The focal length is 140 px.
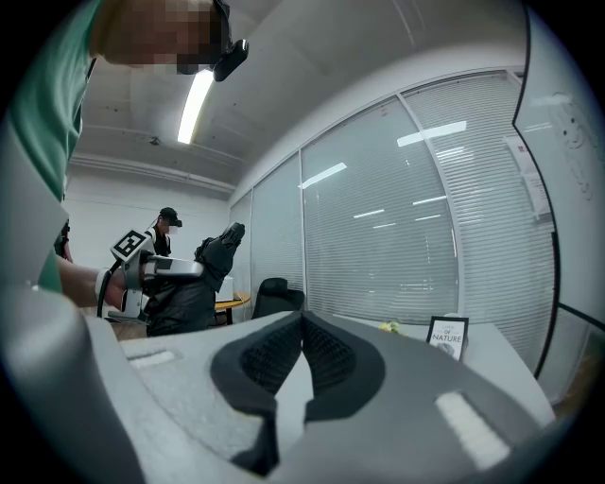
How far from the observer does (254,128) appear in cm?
221.0

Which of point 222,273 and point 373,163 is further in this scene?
point 373,163

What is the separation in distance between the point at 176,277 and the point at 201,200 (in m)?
3.31

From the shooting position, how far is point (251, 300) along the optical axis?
1.93 meters

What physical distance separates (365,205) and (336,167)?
45.0 cm

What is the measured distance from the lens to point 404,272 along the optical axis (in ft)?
2.39

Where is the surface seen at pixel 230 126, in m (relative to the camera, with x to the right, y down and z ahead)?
(-1.351, -2.136, 2.044)

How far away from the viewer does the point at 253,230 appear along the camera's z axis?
6.677 feet

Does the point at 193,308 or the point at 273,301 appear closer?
the point at 193,308

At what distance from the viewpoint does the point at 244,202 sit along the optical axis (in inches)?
95.01

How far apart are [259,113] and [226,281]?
2.70 meters

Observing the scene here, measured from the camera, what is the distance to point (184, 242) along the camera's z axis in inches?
92.44

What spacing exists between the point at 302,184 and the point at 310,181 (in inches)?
3.97

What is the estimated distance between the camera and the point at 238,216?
2.53m

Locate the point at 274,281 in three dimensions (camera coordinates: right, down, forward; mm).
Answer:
(-270, 374, 1303)

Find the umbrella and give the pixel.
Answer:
(204, 268)

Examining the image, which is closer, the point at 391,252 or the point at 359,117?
the point at 391,252

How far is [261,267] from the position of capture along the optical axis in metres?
1.80
